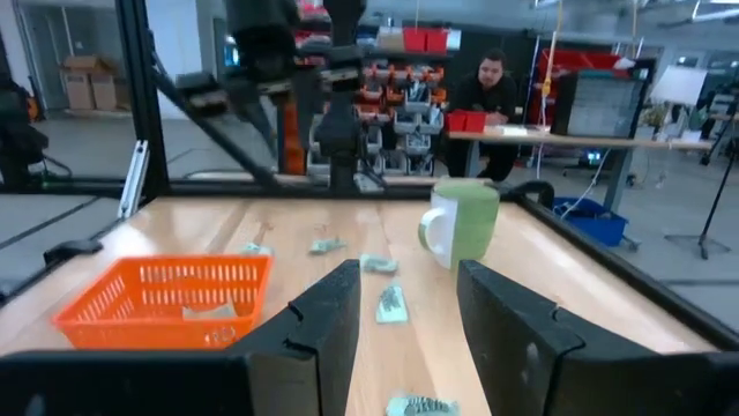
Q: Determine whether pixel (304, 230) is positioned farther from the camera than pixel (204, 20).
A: no
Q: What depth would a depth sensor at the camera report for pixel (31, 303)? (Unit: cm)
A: Roughly 38.7 centimeters.
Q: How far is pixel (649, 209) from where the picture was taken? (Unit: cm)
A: 341.9 centimeters, roughly.
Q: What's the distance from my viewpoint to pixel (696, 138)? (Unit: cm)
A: 239.9 centimeters or so.
